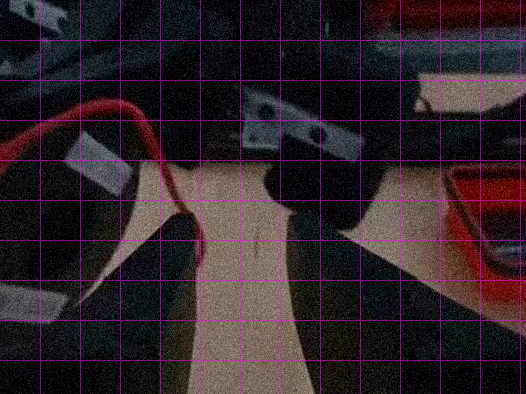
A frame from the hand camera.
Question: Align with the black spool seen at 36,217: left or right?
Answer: Left

